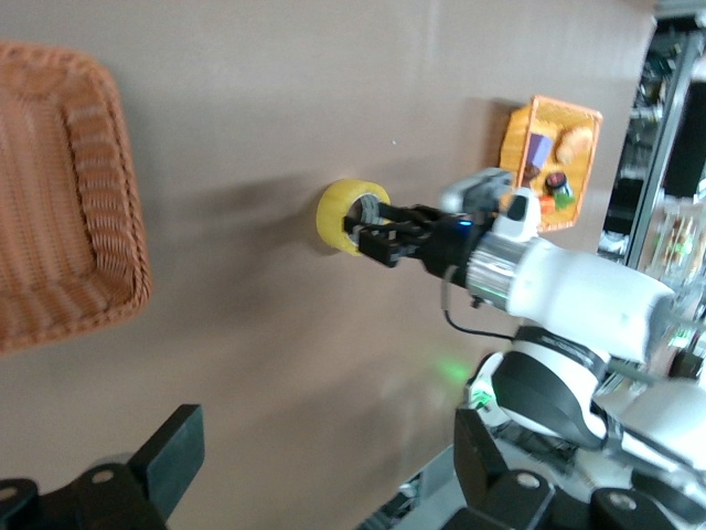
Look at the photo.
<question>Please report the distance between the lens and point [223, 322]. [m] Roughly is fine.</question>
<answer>approximately 0.58 meters</answer>
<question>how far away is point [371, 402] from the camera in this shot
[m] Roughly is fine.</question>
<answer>approximately 0.86 meters</answer>
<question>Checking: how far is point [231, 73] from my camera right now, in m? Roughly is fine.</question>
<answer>approximately 0.49 meters</answer>
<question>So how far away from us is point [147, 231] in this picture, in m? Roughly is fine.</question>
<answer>approximately 0.48 meters</answer>
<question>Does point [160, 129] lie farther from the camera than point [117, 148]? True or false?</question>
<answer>true</answer>
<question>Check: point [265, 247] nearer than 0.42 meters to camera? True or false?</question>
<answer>false</answer>
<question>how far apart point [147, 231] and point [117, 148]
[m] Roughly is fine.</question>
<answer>approximately 0.12 meters</answer>
